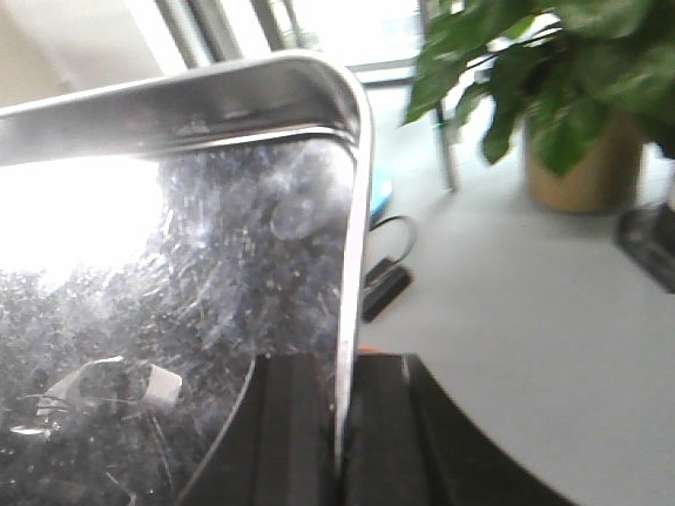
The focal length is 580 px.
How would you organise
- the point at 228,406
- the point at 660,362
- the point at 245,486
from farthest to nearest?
the point at 660,362 > the point at 228,406 > the point at 245,486

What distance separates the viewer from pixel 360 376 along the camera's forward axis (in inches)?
4.47

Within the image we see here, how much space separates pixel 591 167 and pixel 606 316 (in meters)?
0.404

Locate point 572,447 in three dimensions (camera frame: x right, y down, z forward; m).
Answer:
(0.426, 0.354, 1.107)

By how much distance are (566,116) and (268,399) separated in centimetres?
149.5

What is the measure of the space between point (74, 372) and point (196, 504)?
0.538 feet

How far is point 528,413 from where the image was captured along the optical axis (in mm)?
1182

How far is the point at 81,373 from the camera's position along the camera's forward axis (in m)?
0.223

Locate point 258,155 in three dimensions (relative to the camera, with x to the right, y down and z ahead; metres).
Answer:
(-0.031, -0.038, 0.230)

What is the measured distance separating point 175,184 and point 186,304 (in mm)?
56

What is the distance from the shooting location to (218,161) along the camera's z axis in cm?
23.8

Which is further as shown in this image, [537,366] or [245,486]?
[537,366]

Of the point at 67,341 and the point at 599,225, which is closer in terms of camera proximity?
the point at 67,341

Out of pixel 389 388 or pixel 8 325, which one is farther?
pixel 8 325

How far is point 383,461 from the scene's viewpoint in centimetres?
9.3

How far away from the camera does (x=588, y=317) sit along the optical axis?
1.180 metres

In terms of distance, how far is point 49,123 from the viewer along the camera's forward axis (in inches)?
10.05

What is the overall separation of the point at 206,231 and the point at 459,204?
1.368 metres

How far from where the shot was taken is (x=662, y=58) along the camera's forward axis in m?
1.214

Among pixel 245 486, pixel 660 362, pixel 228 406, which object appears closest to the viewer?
pixel 245 486

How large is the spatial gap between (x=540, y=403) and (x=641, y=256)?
0.383 meters

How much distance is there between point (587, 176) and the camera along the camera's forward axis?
139.7cm

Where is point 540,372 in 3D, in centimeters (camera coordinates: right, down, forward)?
(39.0, 23.0, 116.4)
